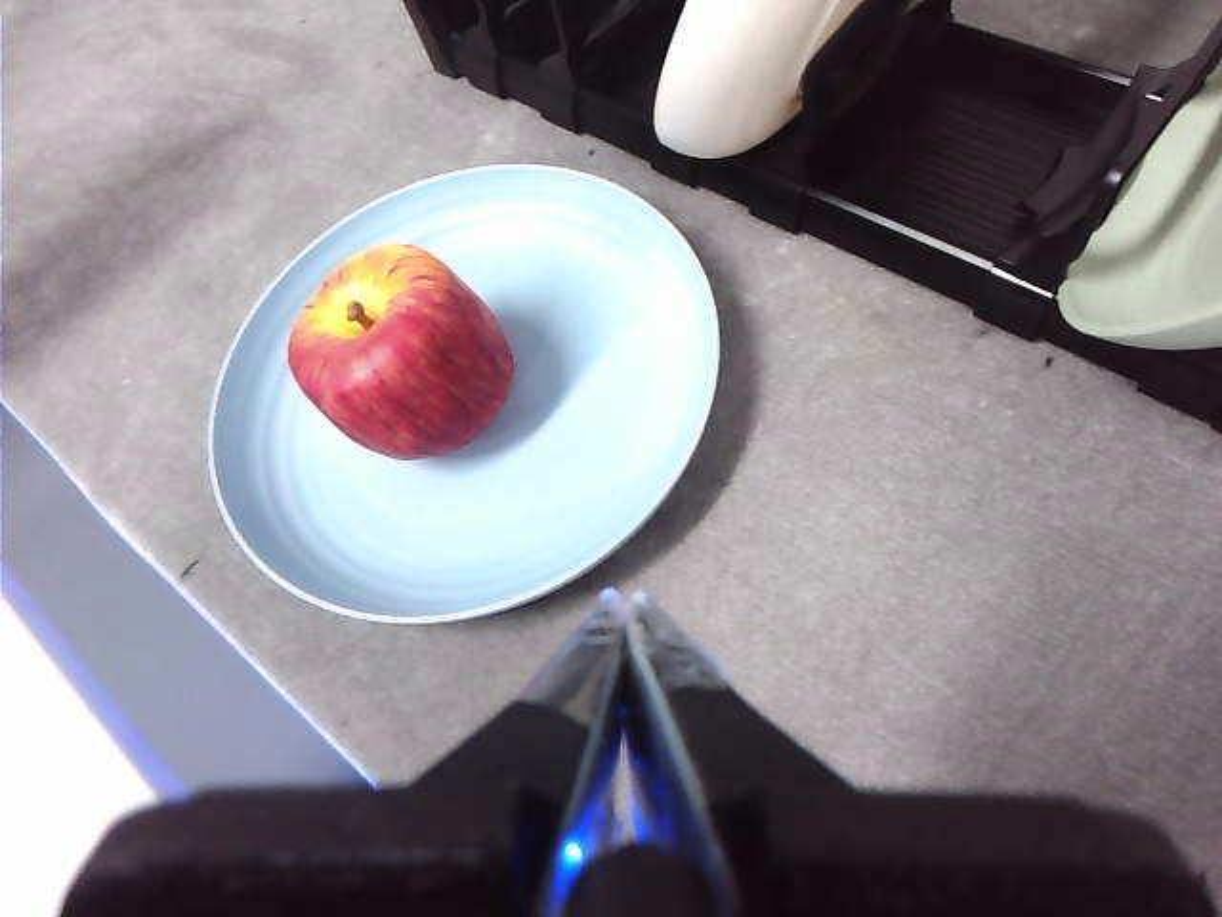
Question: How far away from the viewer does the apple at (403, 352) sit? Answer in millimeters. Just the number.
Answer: 280

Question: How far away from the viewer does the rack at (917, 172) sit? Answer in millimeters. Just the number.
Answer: 347

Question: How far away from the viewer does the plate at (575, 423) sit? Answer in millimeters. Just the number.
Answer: 327

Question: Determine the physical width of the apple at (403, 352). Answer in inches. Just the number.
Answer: 3.0

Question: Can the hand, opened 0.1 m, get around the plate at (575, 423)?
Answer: no

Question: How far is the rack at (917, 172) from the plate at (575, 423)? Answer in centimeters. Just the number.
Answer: 17.1

